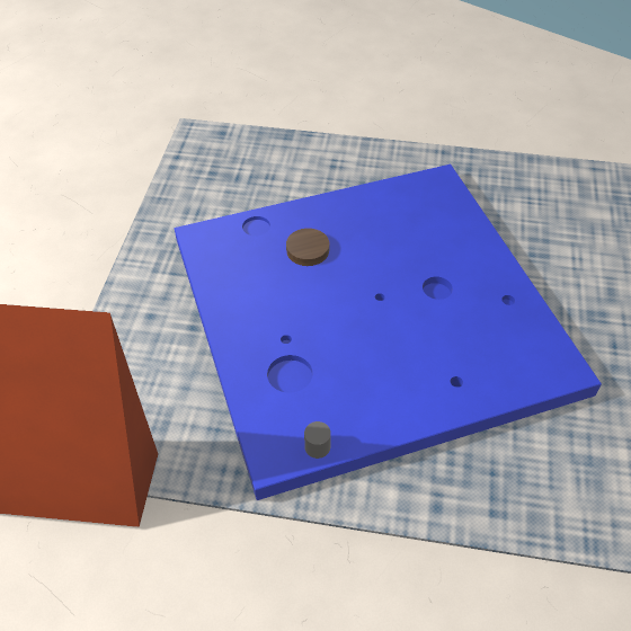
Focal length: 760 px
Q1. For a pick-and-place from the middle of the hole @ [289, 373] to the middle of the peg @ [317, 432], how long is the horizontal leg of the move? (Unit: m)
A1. 0.050 m.

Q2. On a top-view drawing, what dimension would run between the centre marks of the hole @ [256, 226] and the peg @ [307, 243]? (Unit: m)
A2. 0.042 m.

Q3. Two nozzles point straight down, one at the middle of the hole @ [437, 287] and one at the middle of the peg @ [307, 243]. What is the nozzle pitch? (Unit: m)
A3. 0.088 m.

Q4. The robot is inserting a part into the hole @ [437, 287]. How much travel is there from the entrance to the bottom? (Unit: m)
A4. 0.006 m.

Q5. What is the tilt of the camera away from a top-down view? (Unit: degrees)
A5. 39°.

